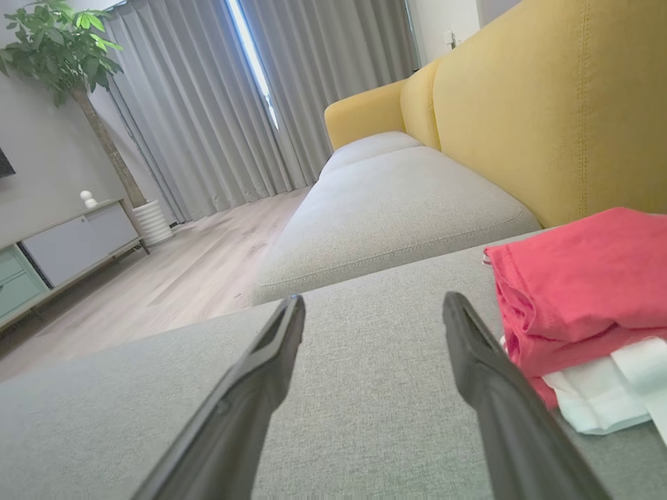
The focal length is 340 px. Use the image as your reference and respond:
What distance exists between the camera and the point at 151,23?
3.43 metres

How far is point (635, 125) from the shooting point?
1.427ft

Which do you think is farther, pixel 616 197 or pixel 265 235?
pixel 265 235

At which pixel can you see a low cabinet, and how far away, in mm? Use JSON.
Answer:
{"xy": [28, 264], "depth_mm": 2065}

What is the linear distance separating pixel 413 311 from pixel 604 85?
1.365 ft

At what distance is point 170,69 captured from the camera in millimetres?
3550

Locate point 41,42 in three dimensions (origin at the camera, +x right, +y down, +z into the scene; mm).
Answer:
(-2083, -1480, 2658)

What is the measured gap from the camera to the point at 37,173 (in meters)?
2.63

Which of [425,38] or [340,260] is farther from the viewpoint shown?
[425,38]

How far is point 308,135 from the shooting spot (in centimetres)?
362.7

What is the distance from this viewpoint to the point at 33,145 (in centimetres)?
266.5

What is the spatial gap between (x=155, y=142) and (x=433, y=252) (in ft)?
13.00

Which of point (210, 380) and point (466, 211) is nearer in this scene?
point (210, 380)

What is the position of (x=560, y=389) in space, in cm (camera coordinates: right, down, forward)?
(12.6, 7.8, 17.2)

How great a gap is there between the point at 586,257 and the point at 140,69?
4.29 meters

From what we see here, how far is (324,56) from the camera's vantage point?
3353 mm

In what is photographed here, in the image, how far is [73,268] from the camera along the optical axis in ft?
7.63

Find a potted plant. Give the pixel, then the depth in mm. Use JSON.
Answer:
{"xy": [63, 48], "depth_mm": 2720}

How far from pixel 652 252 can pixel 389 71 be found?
3581 mm
